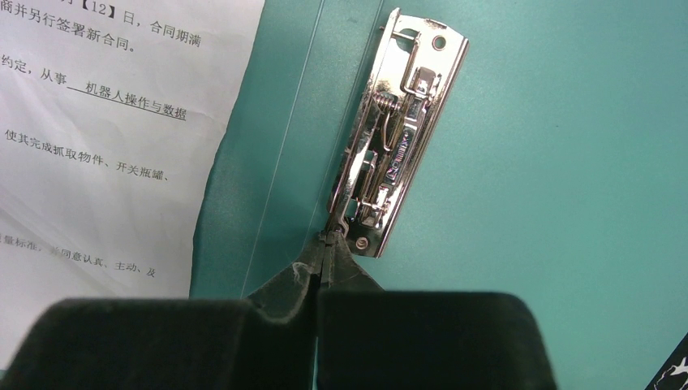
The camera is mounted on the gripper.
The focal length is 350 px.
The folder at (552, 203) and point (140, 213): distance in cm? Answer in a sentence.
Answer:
The real-world distance between the folder at (552, 203) and point (140, 213) is approximately 18.1cm.
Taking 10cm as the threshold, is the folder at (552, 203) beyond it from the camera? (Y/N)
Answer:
Y
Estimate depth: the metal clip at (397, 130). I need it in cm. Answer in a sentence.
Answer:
The camera sees the metal clip at (397, 130) at a depth of 14.1cm.
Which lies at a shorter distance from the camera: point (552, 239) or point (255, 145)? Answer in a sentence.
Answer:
Out of point (552, 239) and point (255, 145), closest to the camera is point (255, 145).
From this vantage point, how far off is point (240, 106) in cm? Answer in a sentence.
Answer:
The z-distance from the camera to point (240, 106) is 13.2cm.
